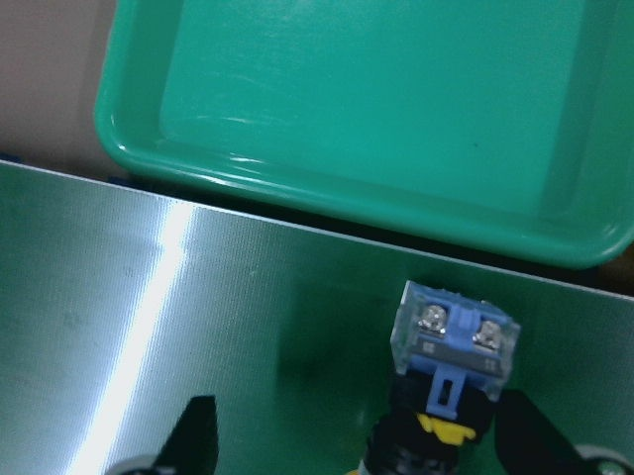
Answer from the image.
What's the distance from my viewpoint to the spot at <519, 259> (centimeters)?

19.9cm

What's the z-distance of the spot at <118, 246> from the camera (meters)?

0.173m

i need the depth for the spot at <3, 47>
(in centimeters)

24.7cm

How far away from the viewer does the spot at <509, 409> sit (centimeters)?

13.5cm

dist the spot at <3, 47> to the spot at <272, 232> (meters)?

0.200m

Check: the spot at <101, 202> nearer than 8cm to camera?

Nope

